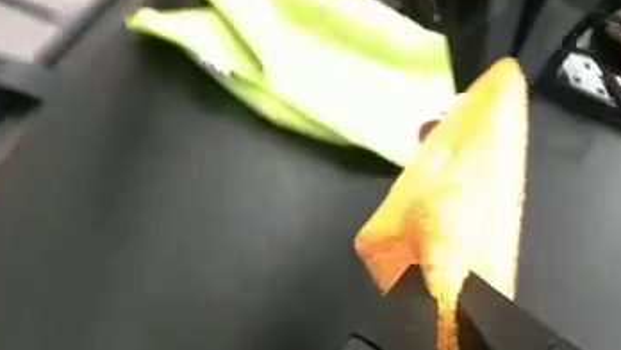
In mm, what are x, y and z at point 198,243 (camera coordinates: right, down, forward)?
(-51, 32, 279)

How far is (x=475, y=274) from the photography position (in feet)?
0.326

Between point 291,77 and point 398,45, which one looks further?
point 398,45

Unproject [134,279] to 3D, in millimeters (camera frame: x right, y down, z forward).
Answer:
(-74, 44, 254)

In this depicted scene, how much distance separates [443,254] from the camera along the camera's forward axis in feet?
0.325

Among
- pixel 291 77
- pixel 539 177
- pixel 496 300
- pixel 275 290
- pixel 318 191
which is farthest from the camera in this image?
pixel 539 177

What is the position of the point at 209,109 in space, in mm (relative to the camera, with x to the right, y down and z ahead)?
(-59, -39, 357)

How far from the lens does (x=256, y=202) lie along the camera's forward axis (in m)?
0.312

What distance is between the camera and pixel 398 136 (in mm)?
396

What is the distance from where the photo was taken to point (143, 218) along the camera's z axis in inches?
11.00

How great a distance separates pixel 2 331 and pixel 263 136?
17.7cm

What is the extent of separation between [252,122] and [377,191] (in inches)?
3.44

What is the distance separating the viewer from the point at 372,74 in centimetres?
45.0

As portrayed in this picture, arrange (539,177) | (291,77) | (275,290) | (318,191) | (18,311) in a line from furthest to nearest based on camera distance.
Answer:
(539,177)
(291,77)
(318,191)
(275,290)
(18,311)

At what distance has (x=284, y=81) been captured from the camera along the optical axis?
37.6 centimetres

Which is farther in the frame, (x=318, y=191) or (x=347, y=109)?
(x=347, y=109)

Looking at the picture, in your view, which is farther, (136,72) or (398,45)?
(398,45)

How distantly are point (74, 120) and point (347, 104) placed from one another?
0.168 metres

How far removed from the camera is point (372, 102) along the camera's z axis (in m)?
0.416

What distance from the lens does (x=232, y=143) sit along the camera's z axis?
1.118 ft

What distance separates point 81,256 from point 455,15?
18.2cm

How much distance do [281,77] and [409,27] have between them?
15.5 cm

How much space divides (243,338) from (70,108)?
15.6 centimetres
